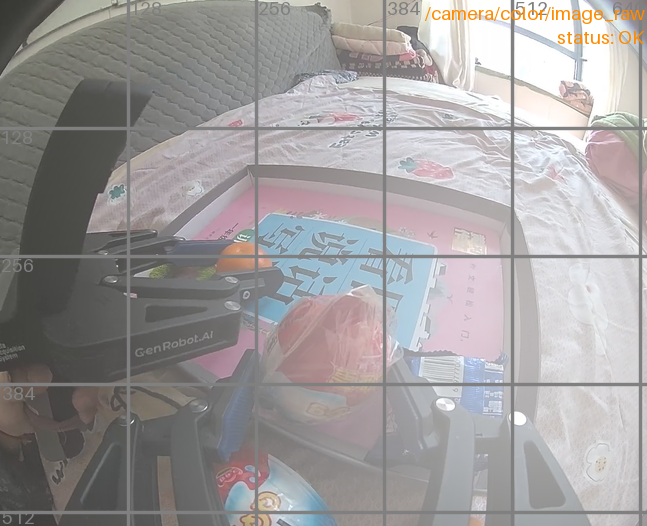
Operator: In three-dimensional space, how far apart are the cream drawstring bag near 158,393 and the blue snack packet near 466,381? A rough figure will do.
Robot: 14 centimetres
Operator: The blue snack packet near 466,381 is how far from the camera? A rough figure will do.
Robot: 10 centimetres
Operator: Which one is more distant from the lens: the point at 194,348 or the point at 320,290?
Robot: the point at 320,290
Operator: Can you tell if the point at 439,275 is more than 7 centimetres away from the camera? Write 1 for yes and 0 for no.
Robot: 1
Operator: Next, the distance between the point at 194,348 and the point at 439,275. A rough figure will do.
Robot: 17 centimetres
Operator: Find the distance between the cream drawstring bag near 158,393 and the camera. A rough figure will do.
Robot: 8 centimetres
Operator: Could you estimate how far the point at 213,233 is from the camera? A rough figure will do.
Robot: 25 centimetres
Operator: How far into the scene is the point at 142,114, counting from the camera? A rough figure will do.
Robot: 54 centimetres
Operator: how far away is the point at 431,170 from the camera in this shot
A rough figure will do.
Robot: 31 centimetres
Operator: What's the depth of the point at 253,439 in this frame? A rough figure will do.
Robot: 11 centimetres
